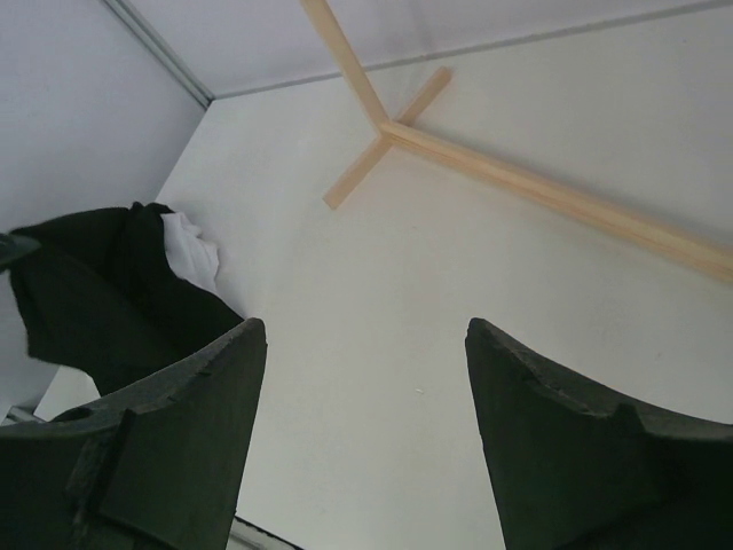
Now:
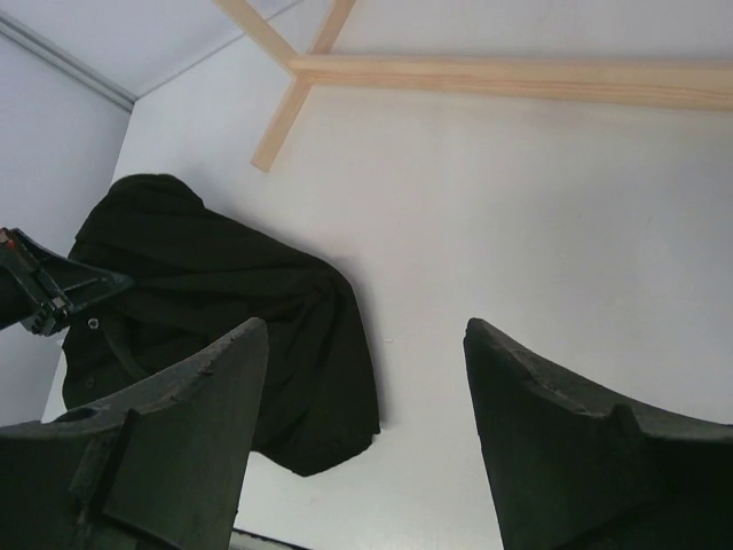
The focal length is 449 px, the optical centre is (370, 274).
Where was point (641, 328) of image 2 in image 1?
hidden
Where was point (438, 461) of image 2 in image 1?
[443, 502]
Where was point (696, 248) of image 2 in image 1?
[690, 386]
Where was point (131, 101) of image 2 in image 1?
[207, 98]
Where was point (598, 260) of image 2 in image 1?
[610, 373]
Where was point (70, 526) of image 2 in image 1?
on the gripper
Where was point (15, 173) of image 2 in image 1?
[94, 139]
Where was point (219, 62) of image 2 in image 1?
[306, 93]
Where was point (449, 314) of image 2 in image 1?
hidden
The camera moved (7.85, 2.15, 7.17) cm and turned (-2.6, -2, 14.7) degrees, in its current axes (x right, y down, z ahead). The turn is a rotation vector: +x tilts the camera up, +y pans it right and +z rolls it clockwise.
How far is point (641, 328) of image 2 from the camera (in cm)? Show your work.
Match in image 1: hidden, so can't triangulate
Depth by eye ~ 29.3 cm
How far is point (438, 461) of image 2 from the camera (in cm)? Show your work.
Match in image 1: (443, 502)
Lens distortion: small
With the camera's turn undone = (443, 502) rotated by (2.6, 2, -14.7) degrees = (510, 452)
Disparity in x = 510 - 438 = 72 px
Pixels from centre = 510 - 370 = 140 px
Depth = (focal length * move right - pixels from centre * move ahead) / disparity = (449 * 7.85 - 140 * 7.17) / 72 = (3524.65 - 1003.8) / 72 = 2520.85 / 72 = 35.0 cm
